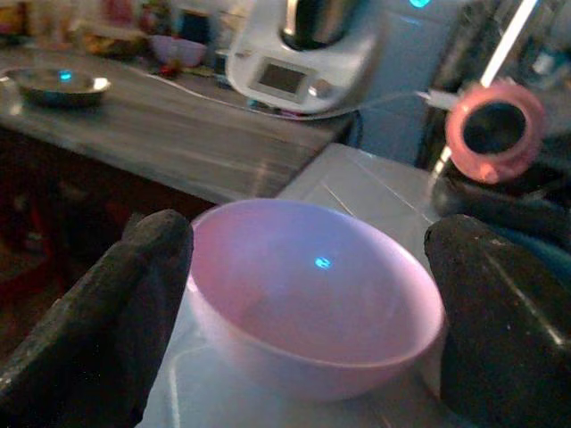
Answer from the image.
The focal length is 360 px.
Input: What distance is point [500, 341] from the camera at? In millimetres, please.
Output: 69 mm.
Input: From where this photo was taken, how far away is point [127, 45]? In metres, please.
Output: 0.927 m.
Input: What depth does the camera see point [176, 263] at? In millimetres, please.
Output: 83 mm.
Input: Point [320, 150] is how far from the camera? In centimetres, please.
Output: 66.0 cm.
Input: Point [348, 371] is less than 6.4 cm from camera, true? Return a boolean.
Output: False
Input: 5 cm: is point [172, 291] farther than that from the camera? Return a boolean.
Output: True
